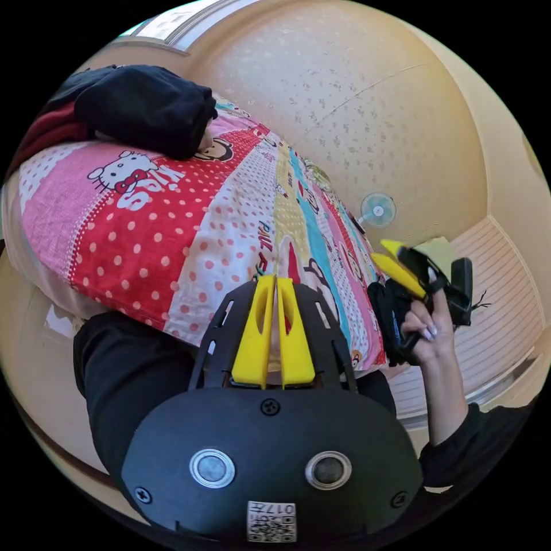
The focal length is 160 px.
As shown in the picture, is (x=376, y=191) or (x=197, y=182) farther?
(x=376, y=191)

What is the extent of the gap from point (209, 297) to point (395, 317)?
0.723m

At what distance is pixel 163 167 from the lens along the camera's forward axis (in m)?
0.165

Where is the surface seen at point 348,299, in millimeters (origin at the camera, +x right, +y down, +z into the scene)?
(200, 55, 440)

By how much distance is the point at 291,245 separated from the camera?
0.295m

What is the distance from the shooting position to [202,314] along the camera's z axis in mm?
153

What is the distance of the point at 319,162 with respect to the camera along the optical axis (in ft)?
4.592

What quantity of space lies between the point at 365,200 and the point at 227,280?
6.176 feet

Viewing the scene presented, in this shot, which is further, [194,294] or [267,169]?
[267,169]

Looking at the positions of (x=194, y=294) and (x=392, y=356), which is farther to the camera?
(x=392, y=356)

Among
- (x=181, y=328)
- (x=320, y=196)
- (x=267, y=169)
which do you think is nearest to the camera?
(x=181, y=328)

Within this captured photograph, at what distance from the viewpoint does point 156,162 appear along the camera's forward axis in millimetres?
159

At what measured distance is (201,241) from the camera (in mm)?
166

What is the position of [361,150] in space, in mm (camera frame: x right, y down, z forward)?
(855, -1356, 1219)

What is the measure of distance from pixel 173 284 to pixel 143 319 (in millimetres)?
51

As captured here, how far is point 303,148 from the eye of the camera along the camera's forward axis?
130.1cm

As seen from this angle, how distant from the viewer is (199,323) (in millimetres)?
153

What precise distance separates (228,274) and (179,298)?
6.0cm

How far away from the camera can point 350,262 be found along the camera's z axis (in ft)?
2.277

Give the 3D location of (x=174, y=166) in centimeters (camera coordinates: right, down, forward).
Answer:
(-16.6, -18.2, 18.6)

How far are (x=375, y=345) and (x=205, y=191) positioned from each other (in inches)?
22.73

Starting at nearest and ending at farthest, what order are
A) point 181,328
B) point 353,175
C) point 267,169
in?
point 181,328 < point 267,169 < point 353,175

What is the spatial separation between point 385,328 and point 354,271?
27.2 cm
